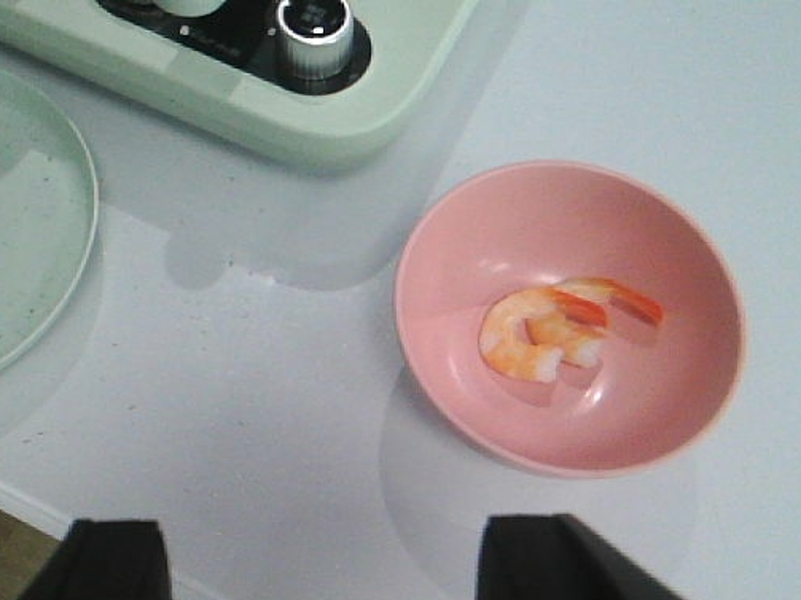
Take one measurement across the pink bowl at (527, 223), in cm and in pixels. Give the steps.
True size ≈ 13.2 cm
Opposite edges: (445, 196), (690, 441)
Size in pixels = √((690 − 445)² + (441 − 196)²) = 346 px
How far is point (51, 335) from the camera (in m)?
0.356
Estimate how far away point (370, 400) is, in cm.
34.9
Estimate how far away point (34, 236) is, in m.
0.369
